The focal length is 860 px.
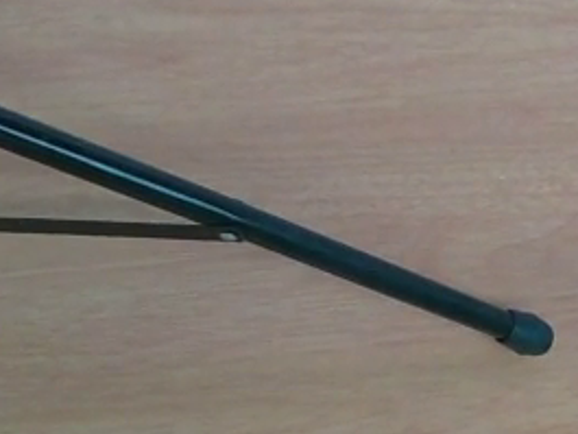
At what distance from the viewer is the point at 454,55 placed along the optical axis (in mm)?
470

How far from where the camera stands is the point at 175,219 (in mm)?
400

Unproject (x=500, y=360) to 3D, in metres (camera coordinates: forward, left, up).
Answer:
(0.382, -0.096, -0.065)

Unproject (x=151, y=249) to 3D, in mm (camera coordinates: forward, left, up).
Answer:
(391, 63, -15)

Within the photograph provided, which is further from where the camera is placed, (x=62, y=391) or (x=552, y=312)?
(x=552, y=312)

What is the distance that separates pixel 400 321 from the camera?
1.268 feet

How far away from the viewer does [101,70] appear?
17.28 inches

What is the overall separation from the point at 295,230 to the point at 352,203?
0.313 feet

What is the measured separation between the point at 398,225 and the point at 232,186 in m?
0.08

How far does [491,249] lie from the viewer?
411 millimetres

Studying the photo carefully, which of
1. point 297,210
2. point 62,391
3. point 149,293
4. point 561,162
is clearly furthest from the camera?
point 561,162

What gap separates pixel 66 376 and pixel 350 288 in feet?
0.43

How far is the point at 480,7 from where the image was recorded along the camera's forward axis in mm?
490

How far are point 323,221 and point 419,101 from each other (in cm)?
9.2

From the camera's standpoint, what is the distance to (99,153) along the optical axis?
29.2 centimetres

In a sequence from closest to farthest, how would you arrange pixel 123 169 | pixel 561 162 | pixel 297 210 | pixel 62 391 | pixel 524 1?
1. pixel 123 169
2. pixel 62 391
3. pixel 297 210
4. pixel 561 162
5. pixel 524 1

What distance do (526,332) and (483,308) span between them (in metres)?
0.02

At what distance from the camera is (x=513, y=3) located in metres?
0.49

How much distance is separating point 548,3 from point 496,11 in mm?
34

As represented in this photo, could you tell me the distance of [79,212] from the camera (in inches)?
15.62

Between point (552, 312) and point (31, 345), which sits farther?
point (552, 312)

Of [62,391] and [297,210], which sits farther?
[297,210]

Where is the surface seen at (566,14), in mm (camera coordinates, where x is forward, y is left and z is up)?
(495, -158, 115)
